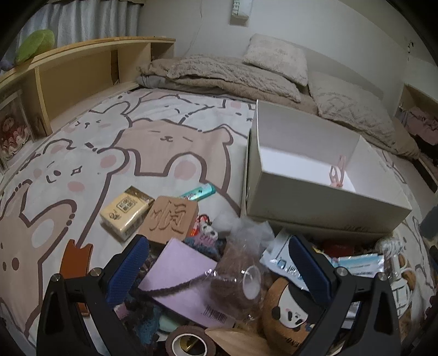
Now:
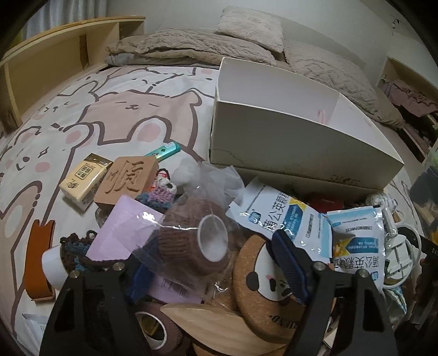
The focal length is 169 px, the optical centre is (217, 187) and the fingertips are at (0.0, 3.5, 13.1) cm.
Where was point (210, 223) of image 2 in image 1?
[251, 272]
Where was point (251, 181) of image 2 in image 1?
[279, 232]
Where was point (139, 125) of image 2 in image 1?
[175, 160]
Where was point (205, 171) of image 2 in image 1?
[245, 226]
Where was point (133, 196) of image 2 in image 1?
[180, 238]
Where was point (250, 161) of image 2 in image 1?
[280, 215]
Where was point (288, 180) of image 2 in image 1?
[308, 230]
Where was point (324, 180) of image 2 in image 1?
[338, 229]
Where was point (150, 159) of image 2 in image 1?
[192, 203]
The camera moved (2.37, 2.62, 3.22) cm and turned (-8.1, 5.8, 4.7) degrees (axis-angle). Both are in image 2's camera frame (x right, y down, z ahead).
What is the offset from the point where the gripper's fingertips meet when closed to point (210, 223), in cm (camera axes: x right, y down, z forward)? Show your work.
In image 1: (251, 272)
Lens distortion: too large to triangulate
Depth by eye ≈ 9.8 cm
Right of the camera = (x - centre x) * depth / focal length = (210 - 217) * 9.8 / 169 = -0.4 cm
Down from the camera = (y - centre y) * depth / focal length = (223 - 187) * 9.8 / 169 = 2.1 cm
From the fingertips = (right, down, depth) - fingertips = (-0.4, 2.1, 9.8) - (0.0, 3.5, 13.1) = (-0.4, -1.4, -3.3) cm
Would closing now pinch that exact spot? no
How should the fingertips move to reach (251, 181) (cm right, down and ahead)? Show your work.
In image 1: (279, 232)
Lens distortion: too large to triangulate
Depth by eye ≈ 16.5 cm
Right of the camera = (x - centre x) * depth / focal length = (251 - 217) * 16.5 / 169 = 3.3 cm
Down from the camera = (y - centre y) * depth / focal length = (181 - 187) * 16.5 / 169 = -0.6 cm
From the fingertips = (right, down, depth) - fingertips = (3.3, -0.6, 16.5) - (0.0, 3.5, 13.1) = (3.3, -4.1, 3.4) cm
Would closing now pinch that exact spot? no
